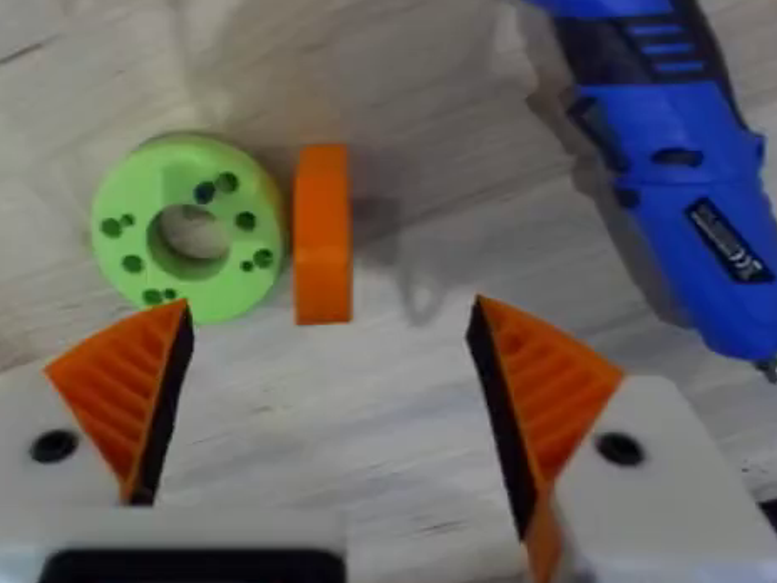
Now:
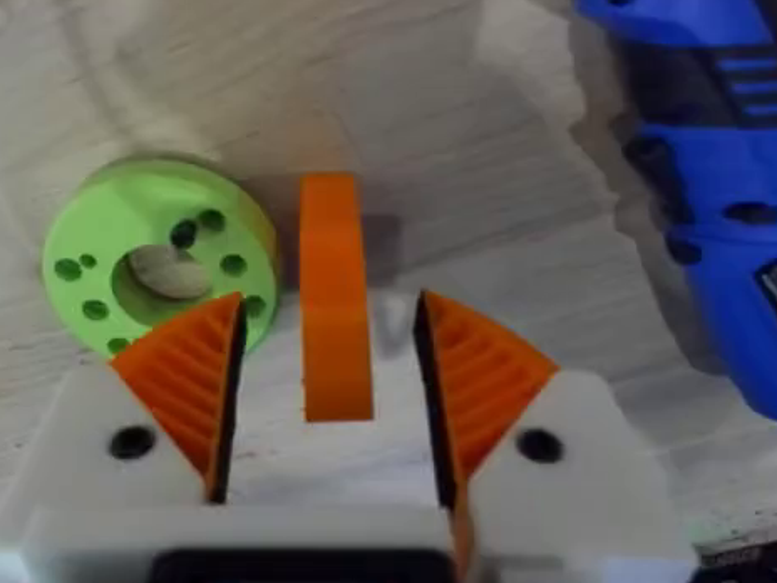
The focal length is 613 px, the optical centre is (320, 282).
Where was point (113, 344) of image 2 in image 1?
[145, 295]
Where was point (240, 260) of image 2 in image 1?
[252, 217]
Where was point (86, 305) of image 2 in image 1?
[125, 260]
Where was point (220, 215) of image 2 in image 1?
[234, 178]
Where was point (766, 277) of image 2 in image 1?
[695, 214]
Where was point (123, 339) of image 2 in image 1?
[153, 291]
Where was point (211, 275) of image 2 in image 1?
[228, 231]
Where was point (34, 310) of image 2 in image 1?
[83, 272]
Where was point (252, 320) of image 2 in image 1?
[263, 271]
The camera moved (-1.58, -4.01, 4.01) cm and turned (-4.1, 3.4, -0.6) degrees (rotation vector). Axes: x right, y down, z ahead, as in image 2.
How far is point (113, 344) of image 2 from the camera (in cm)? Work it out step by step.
In image 1: (145, 295)
Lens distortion: small
With the camera's turn undone = (145, 295) rotated by (4.1, -3.4, 0.6) degrees = (105, 249)
Shift in y = 249 - 344 = -95 px
Pixels from centre = 249 - 282 = -33 px
Depth = (focal length * move down - pixels from centre * move ahead) / shift = (613 * (-4.01) - (-33) * 4.01) / (-95) = (-2458.13 - (-132.33)) / (-95) = -2325.8 / (-95) = 24.5 cm
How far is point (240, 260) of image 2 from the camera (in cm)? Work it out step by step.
In image 1: (252, 217)
Lens distortion: small
With the camera's turn undone = (252, 217) rotated by (4.1, -3.4, 0.6) degrees = (215, 171)
Shift in y = 171 - 260 = -89 px
Pixels from centre = 171 - 282 = -111 px
Depth = (focal length * move down - pixels from centre * move ahead) / shift = (613 * (-4.01) - (-111) * 4.01) / (-89) = (-2458.13 - (-445.11)) / (-89) = -2013.02 / (-89) = 22.6 cm
